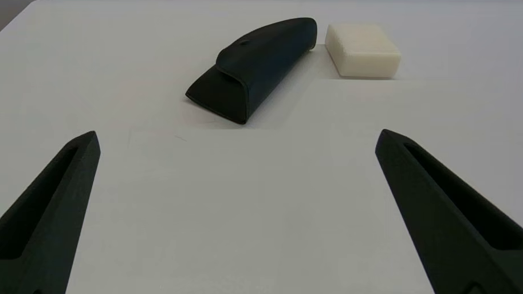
Tell me how wide the block is. (in inches) Tell me briefly.
Around 3.1 in, I'd say.

